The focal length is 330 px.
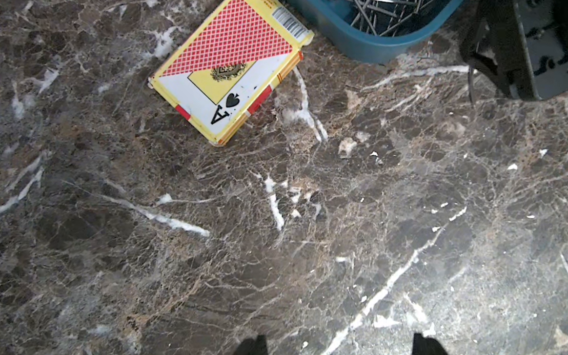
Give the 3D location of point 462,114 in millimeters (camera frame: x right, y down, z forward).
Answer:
(146, -48, 246)

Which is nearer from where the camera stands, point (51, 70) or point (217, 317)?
point (217, 317)

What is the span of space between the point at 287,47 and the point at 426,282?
20.0 cm

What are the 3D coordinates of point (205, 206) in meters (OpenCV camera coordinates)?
(-0.057, 0.020, 0.268)

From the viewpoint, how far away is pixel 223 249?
0.265 metres

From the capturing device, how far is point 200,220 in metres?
0.268

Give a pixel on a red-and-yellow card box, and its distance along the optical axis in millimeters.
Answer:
(230,59), 251 millimeters

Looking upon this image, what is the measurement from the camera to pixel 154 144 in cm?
27.4

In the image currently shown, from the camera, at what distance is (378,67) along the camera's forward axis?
25.6cm

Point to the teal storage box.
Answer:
(387,44)

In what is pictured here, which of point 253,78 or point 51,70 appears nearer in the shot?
point 253,78

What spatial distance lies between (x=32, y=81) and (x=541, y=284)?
1.392 feet

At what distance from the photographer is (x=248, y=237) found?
0.263 m

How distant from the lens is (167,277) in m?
0.269

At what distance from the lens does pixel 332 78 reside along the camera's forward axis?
26.0cm

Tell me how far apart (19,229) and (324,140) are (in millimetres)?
233

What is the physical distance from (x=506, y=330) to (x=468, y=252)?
6.5 centimetres

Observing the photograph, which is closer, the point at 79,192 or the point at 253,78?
the point at 253,78

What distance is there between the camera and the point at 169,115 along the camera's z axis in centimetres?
27.3
